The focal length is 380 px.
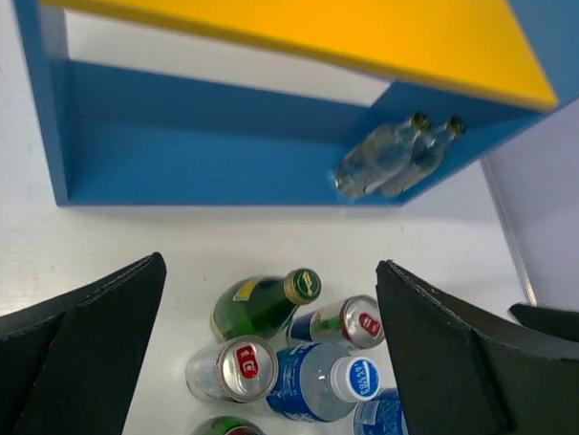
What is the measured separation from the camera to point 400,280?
0.396ft

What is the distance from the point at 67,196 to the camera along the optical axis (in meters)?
0.389

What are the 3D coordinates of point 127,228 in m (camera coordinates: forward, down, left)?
(0.429, 0.013, 0.188)

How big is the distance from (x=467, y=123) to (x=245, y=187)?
12.27 inches

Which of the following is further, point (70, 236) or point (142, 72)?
point (142, 72)

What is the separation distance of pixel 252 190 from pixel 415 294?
0.421 m

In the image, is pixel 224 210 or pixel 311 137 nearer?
pixel 224 210

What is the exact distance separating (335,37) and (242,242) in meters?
0.281

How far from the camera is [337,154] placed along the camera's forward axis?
611mm

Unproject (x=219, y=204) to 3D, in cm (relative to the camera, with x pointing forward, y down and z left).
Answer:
(48.7, -1.7, 9.1)

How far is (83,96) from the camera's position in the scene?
1.499 ft

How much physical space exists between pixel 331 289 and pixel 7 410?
0.471 m

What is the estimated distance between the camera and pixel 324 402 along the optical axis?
0.920 ft

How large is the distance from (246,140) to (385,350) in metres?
0.358

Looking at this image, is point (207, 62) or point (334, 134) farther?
point (334, 134)

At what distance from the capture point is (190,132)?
0.506m

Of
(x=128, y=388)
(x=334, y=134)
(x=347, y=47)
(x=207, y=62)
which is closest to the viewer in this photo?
(x=128, y=388)

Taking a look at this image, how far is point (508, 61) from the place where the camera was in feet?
1.322

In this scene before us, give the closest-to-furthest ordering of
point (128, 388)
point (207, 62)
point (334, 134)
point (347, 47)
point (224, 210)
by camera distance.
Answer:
point (128, 388), point (347, 47), point (224, 210), point (207, 62), point (334, 134)

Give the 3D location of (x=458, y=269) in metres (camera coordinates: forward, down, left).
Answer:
(0.650, 0.090, -0.293)

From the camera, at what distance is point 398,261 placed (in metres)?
0.596

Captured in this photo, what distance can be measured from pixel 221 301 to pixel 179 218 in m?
0.130

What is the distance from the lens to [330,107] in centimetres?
64.6
